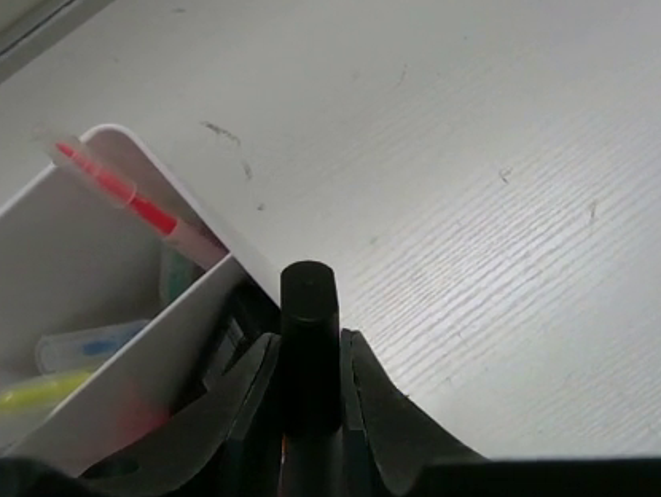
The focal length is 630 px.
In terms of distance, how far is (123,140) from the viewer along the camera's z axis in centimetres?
18.1

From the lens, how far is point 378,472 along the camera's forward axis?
0.070 metres

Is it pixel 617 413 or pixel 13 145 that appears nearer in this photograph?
pixel 617 413

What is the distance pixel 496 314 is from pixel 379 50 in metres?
0.149

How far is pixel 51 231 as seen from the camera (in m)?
0.192

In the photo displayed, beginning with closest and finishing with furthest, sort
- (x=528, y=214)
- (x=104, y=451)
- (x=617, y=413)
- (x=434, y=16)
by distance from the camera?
(x=104, y=451) → (x=617, y=413) → (x=528, y=214) → (x=434, y=16)

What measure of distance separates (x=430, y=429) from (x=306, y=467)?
5.9 centimetres

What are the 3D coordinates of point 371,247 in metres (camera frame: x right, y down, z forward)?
(0.019, 0.000, 0.295)

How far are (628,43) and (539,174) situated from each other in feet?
0.256

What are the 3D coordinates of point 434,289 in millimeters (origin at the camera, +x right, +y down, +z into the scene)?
(46, 18, 282)

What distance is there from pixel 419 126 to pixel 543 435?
15.3 centimetres

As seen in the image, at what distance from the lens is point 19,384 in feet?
0.581

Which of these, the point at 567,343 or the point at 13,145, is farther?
the point at 13,145

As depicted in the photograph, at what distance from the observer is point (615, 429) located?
0.813ft

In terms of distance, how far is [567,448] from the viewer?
0.250m

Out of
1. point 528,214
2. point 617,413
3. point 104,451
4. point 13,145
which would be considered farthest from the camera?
point 13,145

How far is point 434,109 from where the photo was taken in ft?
1.014

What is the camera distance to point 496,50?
31.1 cm

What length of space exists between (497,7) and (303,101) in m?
0.109

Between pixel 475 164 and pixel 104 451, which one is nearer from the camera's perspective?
pixel 104 451

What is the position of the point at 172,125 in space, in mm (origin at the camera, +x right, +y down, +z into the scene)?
(-85, -66, 342)

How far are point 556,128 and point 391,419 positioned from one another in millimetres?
237

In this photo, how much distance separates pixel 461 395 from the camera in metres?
0.265
